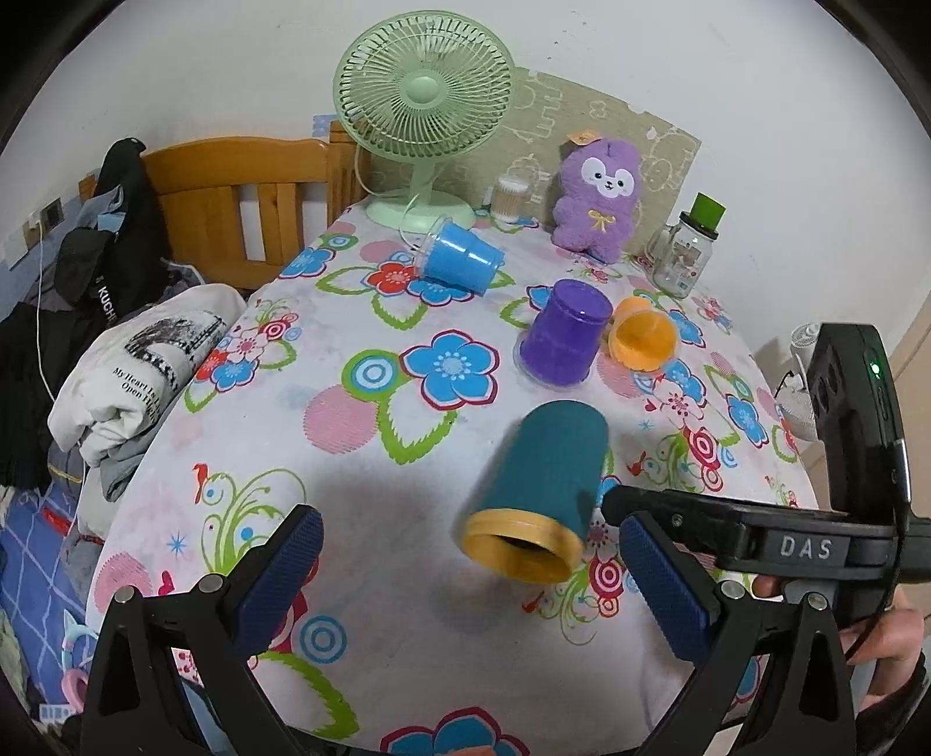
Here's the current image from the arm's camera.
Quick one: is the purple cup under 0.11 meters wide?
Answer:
Yes
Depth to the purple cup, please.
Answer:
Close to 0.28 meters.
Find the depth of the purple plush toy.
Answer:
Depth: 0.45 meters.
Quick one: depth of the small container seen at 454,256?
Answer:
0.35 meters or so.
